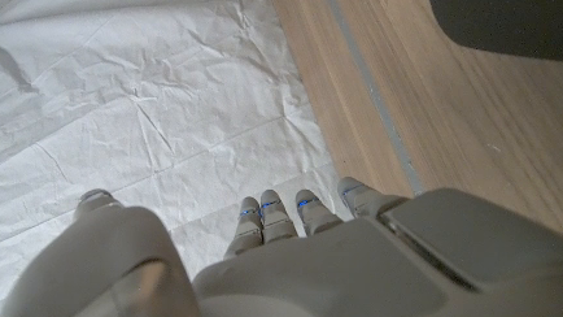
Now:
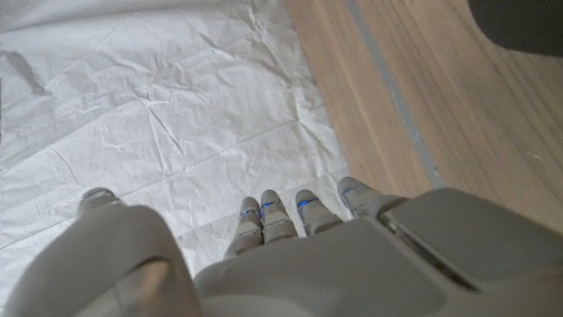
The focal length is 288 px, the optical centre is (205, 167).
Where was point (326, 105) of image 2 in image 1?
[311, 102]
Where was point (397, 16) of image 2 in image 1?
[374, 14]
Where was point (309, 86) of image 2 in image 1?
[295, 83]
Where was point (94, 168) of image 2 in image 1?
[82, 165]
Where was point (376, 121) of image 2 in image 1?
[357, 117]
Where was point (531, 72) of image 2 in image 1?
[489, 68]
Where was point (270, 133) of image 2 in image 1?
[257, 129]
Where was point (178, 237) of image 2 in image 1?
[170, 234]
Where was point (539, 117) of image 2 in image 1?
[496, 111]
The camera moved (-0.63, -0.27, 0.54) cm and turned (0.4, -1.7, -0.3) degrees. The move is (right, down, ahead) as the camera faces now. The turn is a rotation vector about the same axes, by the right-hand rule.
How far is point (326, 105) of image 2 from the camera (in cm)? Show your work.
Same point in image 1: (311, 102)
Lens distortion: small
Without the rotation = (311, 102) rotated by (-0.4, 1.7, 0.3) degrees = (321, 104)
Parallax in x = 321 - 326 = -5 px, too small to triangulate
Depth: about 54.0 cm
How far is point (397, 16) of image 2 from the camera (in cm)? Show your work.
Same point in image 1: (374, 14)
Lens distortion: small, but non-square pixels can throw off triangulation
Depth: about 23.6 cm
